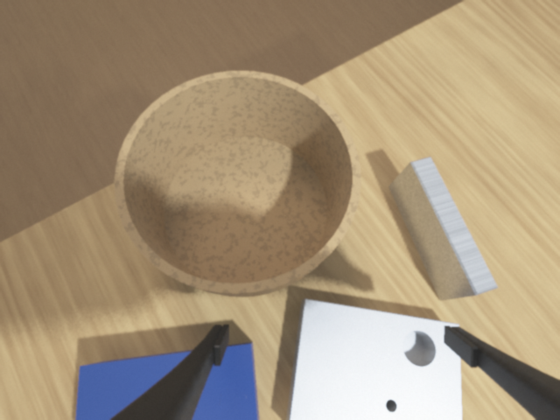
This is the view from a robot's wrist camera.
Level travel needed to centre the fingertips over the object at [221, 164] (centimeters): 8
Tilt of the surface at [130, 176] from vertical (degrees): 1
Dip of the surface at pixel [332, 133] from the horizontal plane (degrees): 89
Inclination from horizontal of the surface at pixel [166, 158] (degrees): 86
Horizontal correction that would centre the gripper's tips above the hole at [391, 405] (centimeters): 4
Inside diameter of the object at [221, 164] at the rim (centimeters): 10
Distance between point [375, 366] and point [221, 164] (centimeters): 13
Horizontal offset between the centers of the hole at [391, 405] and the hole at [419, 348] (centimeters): 3
